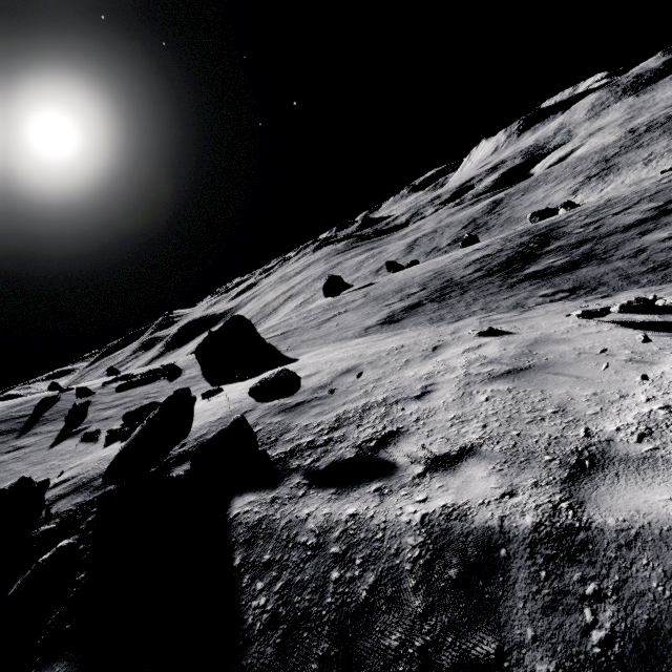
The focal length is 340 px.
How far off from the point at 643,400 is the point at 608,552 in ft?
7.50

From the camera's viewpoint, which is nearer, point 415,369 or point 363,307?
point 415,369

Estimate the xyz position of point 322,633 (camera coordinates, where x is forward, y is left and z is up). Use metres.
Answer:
(2.43, 0.09, -2.15)

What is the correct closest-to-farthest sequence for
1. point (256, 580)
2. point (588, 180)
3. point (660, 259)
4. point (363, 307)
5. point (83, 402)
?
point (256, 580), point (660, 259), point (83, 402), point (363, 307), point (588, 180)

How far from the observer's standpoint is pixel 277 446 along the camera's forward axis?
535 cm

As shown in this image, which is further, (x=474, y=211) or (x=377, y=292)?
(x=474, y=211)

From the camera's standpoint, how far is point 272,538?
331cm

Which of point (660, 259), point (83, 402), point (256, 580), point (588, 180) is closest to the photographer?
point (256, 580)

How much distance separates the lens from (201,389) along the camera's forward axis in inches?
508

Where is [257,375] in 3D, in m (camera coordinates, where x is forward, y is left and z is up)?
(11.17, 2.60, -1.31)

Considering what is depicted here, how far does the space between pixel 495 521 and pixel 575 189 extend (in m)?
68.3

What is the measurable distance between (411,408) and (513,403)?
1409mm

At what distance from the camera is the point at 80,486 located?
661 centimetres

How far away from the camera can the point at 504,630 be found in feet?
6.63

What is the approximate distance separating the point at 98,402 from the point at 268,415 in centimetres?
1167

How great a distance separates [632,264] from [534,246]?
6.91 m

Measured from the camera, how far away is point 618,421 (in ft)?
10.8

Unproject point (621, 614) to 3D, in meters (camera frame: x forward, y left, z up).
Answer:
(1.82, -1.54, -1.51)

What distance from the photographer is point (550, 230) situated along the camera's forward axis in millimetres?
20109

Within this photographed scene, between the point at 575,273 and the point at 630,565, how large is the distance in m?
13.4

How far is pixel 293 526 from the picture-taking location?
3.30 meters

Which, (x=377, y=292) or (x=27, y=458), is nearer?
(x=27, y=458)

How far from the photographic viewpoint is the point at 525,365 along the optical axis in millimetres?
5371
